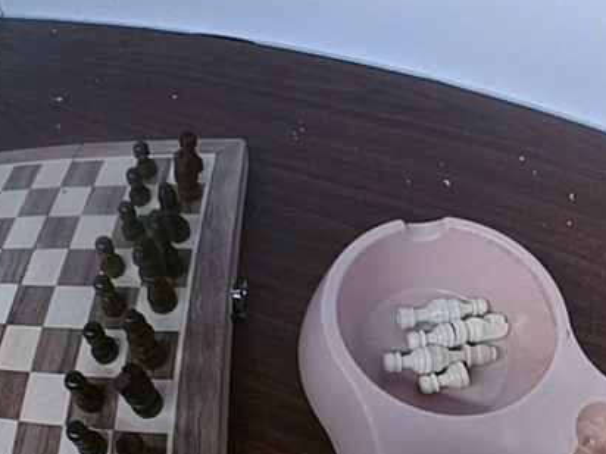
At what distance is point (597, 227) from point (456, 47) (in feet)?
0.837

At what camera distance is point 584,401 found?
8.19 inches

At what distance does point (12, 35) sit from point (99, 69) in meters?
0.251

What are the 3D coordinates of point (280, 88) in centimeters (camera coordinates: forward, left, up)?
(49.2, 2.5, 13.9)

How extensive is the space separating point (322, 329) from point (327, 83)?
32.6 cm

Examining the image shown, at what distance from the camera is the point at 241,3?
57.0 centimetres

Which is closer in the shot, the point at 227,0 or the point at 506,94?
the point at 506,94

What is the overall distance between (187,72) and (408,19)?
9.66 inches

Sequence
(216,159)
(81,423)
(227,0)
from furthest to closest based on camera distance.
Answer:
(227,0)
(216,159)
(81,423)

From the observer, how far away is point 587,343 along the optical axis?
286 mm

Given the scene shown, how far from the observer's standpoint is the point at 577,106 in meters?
0.482

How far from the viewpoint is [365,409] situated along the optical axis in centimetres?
21.4

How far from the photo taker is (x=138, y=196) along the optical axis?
1.121ft

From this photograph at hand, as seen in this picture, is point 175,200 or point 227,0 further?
point 227,0

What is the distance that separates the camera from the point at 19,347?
0.864 feet

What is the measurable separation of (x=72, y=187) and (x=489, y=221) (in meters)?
0.322

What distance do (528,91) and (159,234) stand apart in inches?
16.71

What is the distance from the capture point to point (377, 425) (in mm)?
208

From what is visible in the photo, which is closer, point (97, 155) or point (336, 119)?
point (97, 155)

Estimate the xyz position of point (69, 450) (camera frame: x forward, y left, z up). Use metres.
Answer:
(0.223, 0.125, -0.112)

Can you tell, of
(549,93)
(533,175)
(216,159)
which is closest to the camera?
(216,159)

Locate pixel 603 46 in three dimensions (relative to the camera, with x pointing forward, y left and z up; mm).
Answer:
(427, -304, 194)

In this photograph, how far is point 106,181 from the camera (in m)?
0.361
